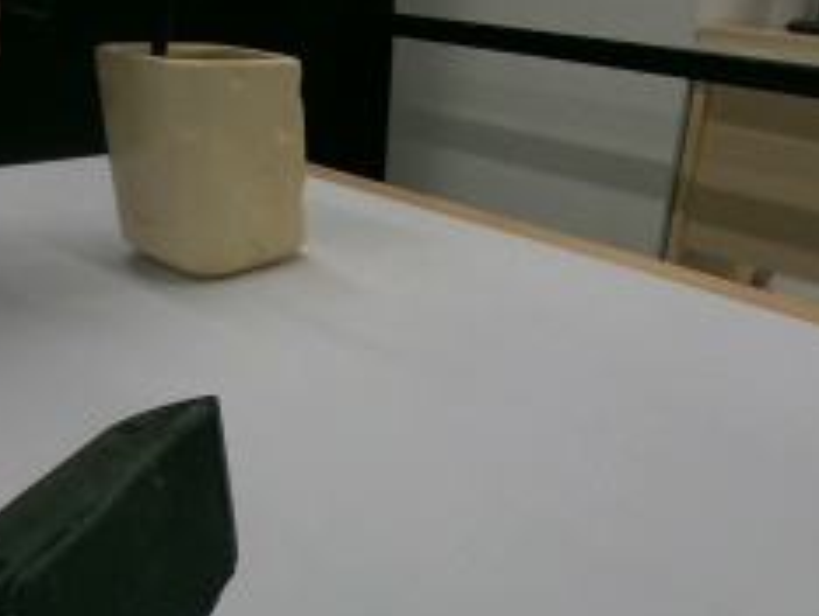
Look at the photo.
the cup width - 98 mm.
